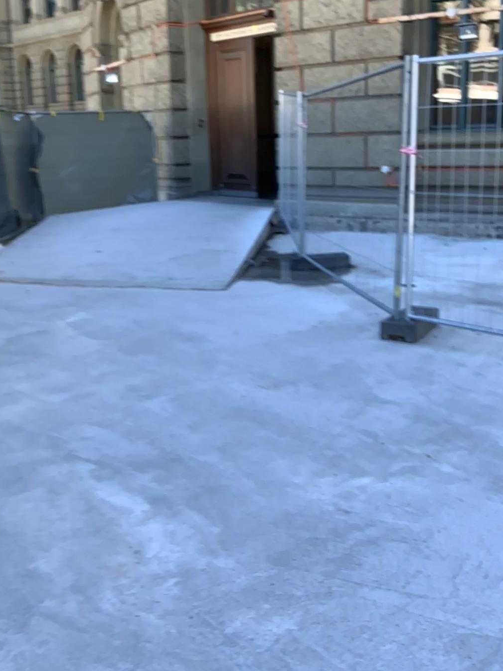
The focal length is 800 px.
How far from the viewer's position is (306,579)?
104 inches

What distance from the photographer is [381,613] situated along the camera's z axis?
2462mm

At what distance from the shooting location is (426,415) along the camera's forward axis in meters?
4.19

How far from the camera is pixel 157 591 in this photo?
102 inches

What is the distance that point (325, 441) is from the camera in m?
3.84

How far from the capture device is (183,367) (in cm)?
502

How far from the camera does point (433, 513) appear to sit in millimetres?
3107

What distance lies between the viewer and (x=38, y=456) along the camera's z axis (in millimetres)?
3662

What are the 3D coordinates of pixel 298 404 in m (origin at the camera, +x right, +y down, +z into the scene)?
(0.26, 0.37, 4.36)

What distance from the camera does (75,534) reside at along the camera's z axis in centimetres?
294

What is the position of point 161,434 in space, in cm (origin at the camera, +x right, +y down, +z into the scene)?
(-44, 48, 393)

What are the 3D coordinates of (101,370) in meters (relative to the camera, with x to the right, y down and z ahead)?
(-0.93, 0.22, 4.95)
